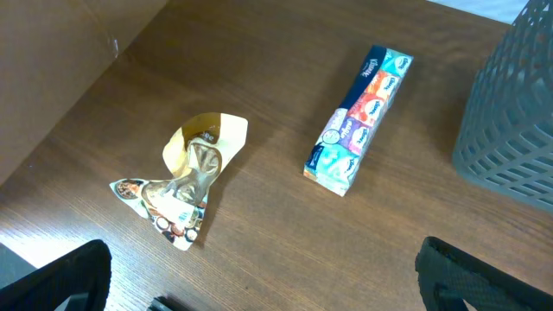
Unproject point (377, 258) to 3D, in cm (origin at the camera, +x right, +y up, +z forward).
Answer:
(14.5, -14.9, 40.7)

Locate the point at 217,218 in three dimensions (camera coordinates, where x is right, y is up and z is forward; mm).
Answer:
(-95, -98, 440)

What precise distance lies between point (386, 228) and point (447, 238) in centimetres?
8.8

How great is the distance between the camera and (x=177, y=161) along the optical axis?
0.421 meters

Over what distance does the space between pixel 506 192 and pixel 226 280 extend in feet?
1.430

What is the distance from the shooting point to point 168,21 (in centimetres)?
61.0

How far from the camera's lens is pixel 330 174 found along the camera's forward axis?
401 mm

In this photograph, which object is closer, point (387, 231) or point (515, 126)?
point (515, 126)

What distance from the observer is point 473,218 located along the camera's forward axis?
0.421m

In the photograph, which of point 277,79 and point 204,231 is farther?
point 277,79

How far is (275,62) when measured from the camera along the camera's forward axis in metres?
0.552

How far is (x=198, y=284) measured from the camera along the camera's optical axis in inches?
15.93

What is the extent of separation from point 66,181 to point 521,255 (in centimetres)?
72.2

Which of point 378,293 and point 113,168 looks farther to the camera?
point 113,168

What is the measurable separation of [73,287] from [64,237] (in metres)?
0.466

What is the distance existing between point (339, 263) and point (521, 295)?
0.369 m

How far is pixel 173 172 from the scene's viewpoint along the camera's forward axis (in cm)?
42.4

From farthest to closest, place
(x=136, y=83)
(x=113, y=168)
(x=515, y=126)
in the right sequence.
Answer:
(x=136, y=83) → (x=113, y=168) → (x=515, y=126)

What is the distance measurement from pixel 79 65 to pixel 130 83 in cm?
8.7

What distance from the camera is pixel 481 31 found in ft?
1.834

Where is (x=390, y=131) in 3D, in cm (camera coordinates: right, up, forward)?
(19.5, 4.2, 48.3)

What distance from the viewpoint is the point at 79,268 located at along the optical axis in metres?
0.080

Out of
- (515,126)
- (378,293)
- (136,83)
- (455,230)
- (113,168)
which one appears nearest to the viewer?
(515,126)
